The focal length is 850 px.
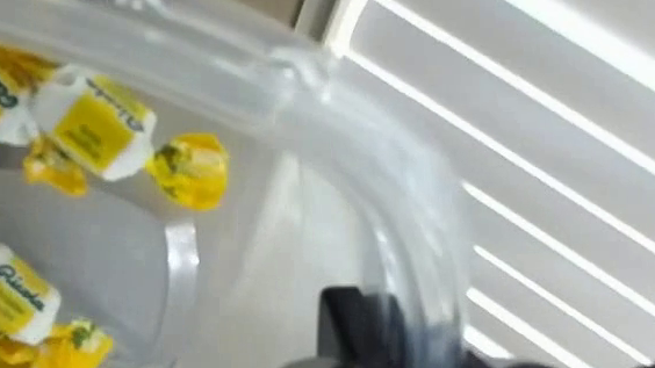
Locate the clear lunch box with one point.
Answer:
[237, 239]

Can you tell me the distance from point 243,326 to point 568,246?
2.383 ft

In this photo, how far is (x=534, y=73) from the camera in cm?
79.8

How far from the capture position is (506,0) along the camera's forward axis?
773mm

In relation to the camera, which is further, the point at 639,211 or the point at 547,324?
the point at 547,324

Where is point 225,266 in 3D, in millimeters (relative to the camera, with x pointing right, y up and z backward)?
(-25, -20, -208)

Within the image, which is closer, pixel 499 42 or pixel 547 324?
pixel 499 42

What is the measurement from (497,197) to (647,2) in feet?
0.842

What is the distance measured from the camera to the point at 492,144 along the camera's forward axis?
86.4cm

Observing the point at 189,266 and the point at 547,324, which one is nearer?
the point at 189,266

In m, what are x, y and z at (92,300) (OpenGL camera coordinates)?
(-0.060, -0.030, -0.212)

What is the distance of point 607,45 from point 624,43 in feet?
0.041

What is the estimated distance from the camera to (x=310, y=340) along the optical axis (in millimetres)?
197

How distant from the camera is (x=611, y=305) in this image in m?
0.903

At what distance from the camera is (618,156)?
0.798 metres

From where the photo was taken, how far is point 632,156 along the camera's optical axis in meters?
0.791

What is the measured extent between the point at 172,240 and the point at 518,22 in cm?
62.4

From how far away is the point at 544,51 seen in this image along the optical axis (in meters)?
0.781
